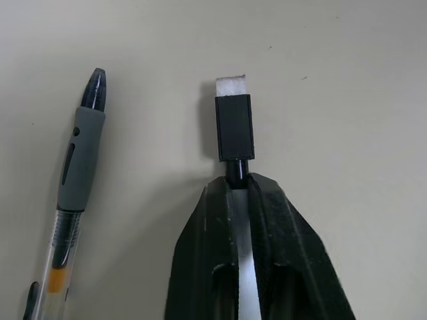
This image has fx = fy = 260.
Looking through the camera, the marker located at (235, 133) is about 9.4cm away.
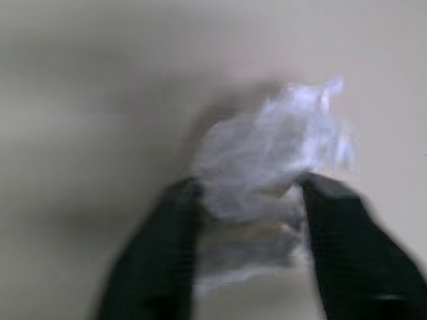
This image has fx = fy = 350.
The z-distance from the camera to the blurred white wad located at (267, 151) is 9.4cm.
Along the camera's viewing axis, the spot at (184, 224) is 7.6cm out.
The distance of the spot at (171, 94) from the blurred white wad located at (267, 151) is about 4.6cm.
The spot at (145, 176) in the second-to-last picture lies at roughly 10.3cm from the camera.
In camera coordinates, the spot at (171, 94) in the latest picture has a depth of 12.3cm.
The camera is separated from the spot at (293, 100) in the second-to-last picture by 10.2cm.
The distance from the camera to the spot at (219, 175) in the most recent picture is 9.4cm.
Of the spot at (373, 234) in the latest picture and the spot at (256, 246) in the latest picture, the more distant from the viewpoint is the spot at (256, 246) in the latest picture.
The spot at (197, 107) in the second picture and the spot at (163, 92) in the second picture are 1.3cm apart.
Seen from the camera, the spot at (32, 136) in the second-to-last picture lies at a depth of 10.5cm.
